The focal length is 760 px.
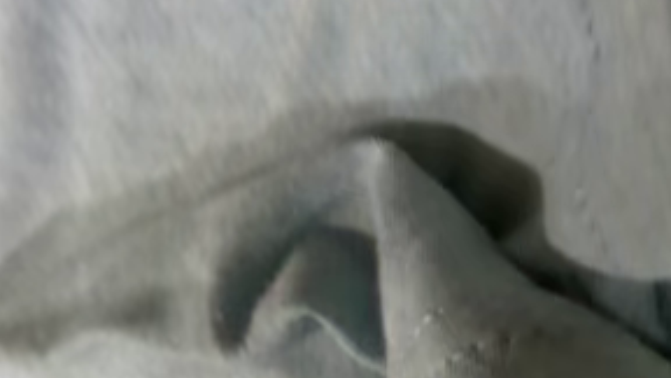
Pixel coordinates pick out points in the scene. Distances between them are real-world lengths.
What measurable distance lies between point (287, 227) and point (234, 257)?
1.3 cm

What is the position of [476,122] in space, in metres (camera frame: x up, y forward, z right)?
(0.009, 0.103, 0.020)

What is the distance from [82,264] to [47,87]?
35 mm

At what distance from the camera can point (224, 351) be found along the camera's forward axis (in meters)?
0.141

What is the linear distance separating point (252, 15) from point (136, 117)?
0.104 ft

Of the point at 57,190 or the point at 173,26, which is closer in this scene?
the point at 173,26

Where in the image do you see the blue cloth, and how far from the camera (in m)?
(397, 94), 0.108 m

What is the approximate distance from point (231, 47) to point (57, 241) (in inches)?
2.47

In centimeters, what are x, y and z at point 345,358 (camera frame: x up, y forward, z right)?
(-2.9, 12.8, 0.2)

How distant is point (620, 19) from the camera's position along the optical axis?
0.088 m

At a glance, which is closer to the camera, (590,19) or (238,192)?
(590,19)

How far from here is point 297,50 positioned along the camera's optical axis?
0.373 feet

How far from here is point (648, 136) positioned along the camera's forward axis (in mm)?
89

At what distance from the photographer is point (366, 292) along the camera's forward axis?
0.120 meters

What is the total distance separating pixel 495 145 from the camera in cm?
10.3

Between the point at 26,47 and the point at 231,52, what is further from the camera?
the point at 26,47

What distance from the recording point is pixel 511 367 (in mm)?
95

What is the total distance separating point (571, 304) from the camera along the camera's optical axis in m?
0.101
